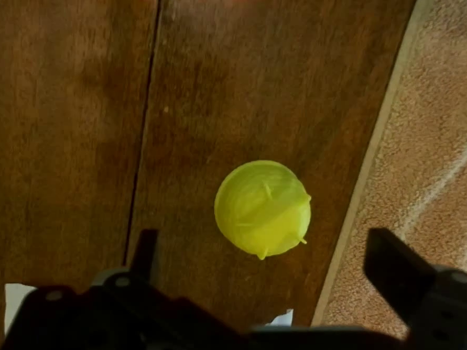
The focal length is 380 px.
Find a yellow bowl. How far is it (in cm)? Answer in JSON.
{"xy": [263, 199], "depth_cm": 21.1}
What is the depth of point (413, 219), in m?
0.257
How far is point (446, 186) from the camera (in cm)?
25.2
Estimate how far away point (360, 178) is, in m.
0.251
